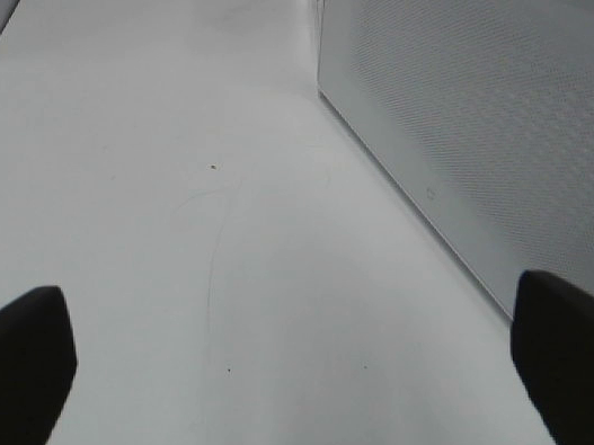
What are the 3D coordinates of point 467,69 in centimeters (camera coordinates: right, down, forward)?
(10.8, -9.7, 34.9)

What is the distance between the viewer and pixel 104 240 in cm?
44.2

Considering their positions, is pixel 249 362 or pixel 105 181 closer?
pixel 249 362

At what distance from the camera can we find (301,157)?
507 millimetres

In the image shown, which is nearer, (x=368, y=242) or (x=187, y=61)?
(x=368, y=242)

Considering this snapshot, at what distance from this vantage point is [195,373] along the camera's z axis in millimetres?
375

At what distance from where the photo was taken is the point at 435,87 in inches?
15.17

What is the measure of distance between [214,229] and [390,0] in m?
0.221

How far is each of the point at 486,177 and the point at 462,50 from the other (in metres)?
0.085

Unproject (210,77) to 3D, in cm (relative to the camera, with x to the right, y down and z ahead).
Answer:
(-9.2, -15.3, 57.9)

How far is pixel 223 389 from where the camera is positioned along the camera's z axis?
36.9 cm

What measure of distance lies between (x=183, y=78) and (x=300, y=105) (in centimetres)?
13.0

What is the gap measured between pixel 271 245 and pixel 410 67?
173 mm

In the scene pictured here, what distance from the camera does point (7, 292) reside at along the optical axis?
0.411m

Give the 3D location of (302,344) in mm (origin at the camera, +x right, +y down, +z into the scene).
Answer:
(4, 84, 391)

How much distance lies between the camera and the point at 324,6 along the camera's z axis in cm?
48.5

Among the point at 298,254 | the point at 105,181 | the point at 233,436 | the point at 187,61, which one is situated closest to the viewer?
the point at 233,436

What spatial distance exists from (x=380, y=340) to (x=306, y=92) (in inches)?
11.03

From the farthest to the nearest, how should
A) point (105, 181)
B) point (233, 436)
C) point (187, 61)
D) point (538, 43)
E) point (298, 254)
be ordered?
point (187, 61) > point (105, 181) > point (298, 254) > point (233, 436) > point (538, 43)

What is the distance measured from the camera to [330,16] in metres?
0.482

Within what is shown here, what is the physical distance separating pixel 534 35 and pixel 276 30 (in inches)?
15.49

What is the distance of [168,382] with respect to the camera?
1.217 ft

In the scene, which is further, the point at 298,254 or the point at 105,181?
the point at 105,181
